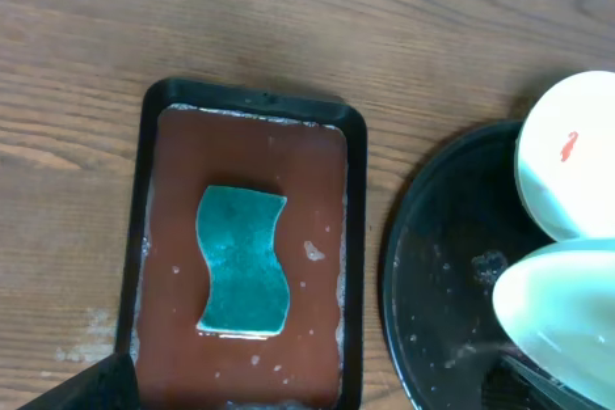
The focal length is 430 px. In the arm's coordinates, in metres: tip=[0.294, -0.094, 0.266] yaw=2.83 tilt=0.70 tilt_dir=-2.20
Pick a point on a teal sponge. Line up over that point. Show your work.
Teal sponge: at (248, 304)
Spot straight below the gripper: (227, 331)
Offset right in the image: about 0.015 m
Offset up in the image: about 0.021 m
Image right, in the arm's axes = (cos(yaw), sin(yaw)) = (cos(2.83), sin(2.83)) = (-0.952, 0.307)
Image up, in the arm's axes = (-sin(yaw), cos(yaw)) = (-0.307, -0.952)
Move = offset right * image right + offset up * image up = 0.015 * (-0.952, 0.307) + 0.021 * (-0.307, -0.952) = (-0.021, -0.015) m
Target = tip + move = (0.294, -0.094) + (-0.021, -0.015) = (0.273, -0.109) m
Distance to move = sqrt((-0.021)^2 + (-0.015)^2) = 0.026 m
Lined up to begin with (within 0.02 m)? 0.026 >= 0.02, so no
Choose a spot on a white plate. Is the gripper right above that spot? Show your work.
White plate: at (592, 330)
Spot straight below the gripper: (227, 331)
Offset right in the image: about 0.269 m
Offset up in the image: about 0.004 m
Image right, in the arm's axes = (cos(yaw), sin(yaw)) = (cos(2.83), sin(2.83)) = (-0.952, 0.307)
Image up, in the arm's axes = (-sin(yaw), cos(yaw)) = (-0.307, -0.952)
Move = offset right * image right + offset up * image up = 0.269 * (-0.952, 0.307) + 0.004 * (-0.307, -0.952) = (-0.257, 0.079) m
Target = tip + move = (0.294, -0.094) + (-0.257, 0.079) = (0.037, -0.015) m
Distance to move = sqrt((-0.257)^2 + 0.079^2) = 0.269 m
Lined up (within 0.02 m)? 0.269 >= 0.02, so no
